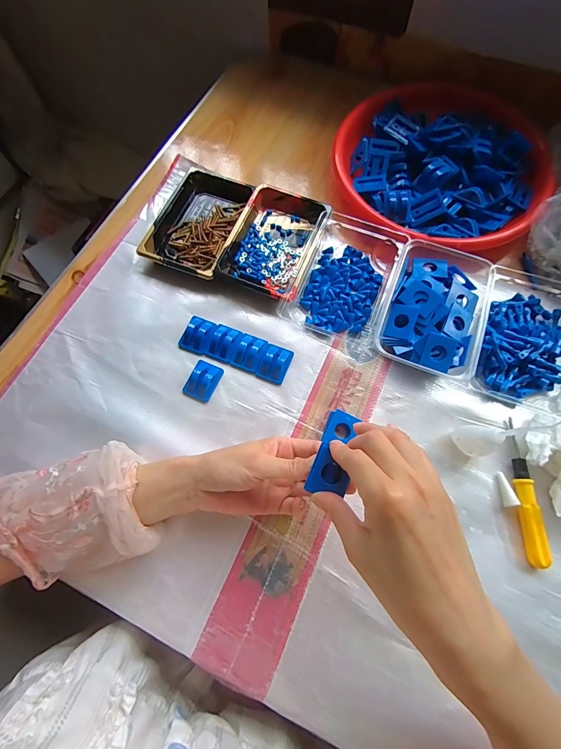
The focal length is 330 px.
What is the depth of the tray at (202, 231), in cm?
45.2
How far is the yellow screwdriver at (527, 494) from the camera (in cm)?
33.7
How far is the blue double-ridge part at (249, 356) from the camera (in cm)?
39.6
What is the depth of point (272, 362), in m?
0.385
